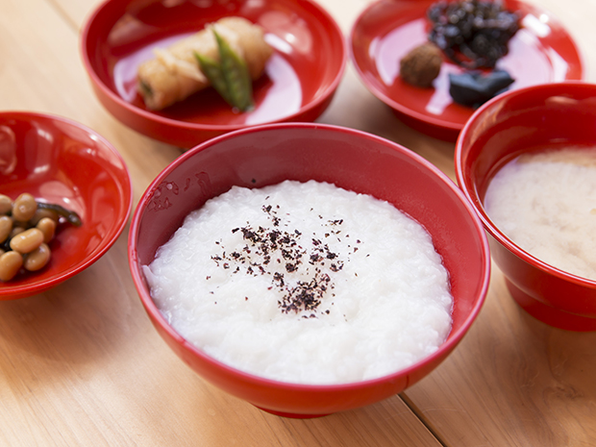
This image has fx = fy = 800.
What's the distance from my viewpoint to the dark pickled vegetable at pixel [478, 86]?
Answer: I'd estimate 375 millimetres.
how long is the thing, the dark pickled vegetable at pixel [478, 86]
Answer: Roughly 31 millimetres.
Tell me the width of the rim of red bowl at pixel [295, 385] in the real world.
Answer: Around 114 millimetres across.
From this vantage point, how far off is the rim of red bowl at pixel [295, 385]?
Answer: About 241 millimetres from the camera.
